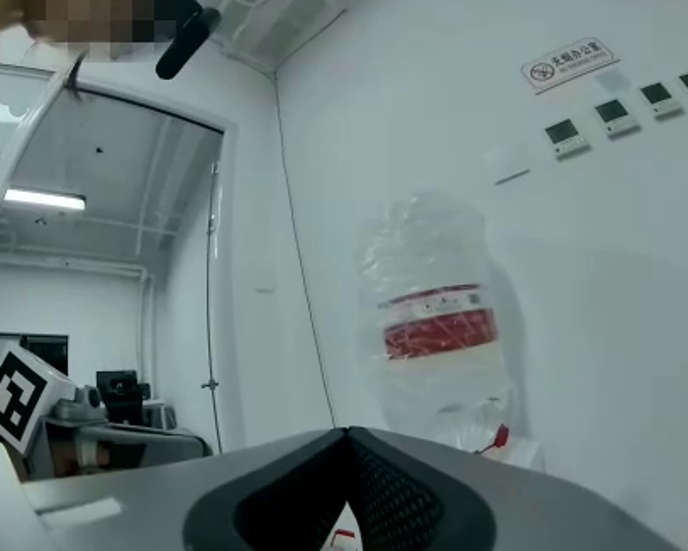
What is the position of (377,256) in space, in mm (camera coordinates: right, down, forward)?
(57, -33, 446)

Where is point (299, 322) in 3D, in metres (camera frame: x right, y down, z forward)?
(-0.180, 0.187, 1.001)

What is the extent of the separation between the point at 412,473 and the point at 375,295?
38.9 cm

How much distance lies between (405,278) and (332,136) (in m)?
0.875

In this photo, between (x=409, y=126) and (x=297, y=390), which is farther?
(x=297, y=390)

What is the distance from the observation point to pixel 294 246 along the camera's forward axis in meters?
1.100

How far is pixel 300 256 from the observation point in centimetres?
105.3

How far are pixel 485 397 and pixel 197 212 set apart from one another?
3.113 metres

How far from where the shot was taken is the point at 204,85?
125.1cm

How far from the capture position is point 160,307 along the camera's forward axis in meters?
3.487

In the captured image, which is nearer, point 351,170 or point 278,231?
point 351,170

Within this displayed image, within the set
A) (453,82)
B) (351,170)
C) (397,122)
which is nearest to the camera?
(453,82)

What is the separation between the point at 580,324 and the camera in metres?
0.390

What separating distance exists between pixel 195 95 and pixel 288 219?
3.123 ft

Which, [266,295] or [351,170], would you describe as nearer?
[351,170]

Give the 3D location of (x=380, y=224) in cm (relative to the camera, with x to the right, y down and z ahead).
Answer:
(6.2, -8.8, 43.8)

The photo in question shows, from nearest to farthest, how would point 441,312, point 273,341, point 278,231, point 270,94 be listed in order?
point 441,312 → point 273,341 → point 278,231 → point 270,94

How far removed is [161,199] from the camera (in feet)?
9.316

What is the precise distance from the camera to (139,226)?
297.2 cm

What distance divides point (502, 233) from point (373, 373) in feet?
1.407

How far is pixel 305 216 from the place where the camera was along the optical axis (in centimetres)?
107.0

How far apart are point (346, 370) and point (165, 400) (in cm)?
357.4

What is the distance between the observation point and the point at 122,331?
3.122 meters
